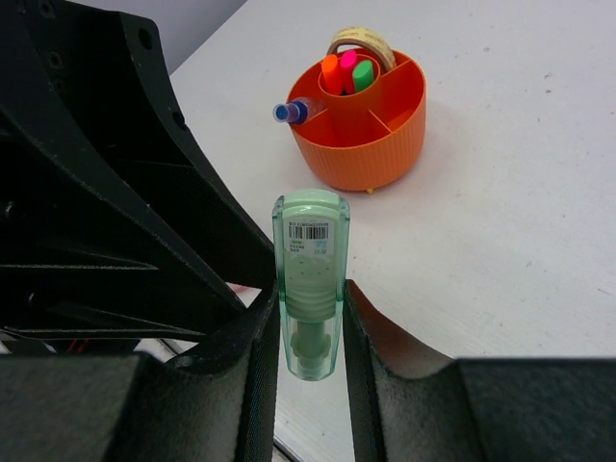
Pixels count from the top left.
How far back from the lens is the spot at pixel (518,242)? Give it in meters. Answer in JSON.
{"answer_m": 0.374}
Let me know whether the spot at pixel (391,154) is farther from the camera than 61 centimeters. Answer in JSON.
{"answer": false}
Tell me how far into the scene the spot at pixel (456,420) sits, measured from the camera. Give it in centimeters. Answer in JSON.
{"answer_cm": 3.6}
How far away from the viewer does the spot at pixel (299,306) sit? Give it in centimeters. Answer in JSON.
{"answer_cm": 13.9}
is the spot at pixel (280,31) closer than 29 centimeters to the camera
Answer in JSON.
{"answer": false}
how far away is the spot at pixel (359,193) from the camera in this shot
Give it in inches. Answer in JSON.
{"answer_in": 17.6}
